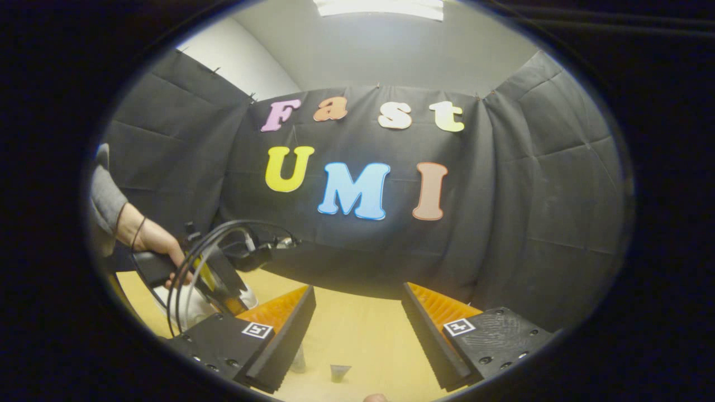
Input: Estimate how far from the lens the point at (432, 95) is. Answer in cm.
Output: 85.3
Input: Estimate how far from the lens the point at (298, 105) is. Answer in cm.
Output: 100.6
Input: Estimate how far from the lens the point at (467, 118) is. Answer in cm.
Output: 78.7
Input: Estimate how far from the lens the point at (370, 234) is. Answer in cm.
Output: 81.1
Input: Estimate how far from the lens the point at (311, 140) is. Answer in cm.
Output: 94.5
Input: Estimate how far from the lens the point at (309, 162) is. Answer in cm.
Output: 92.6
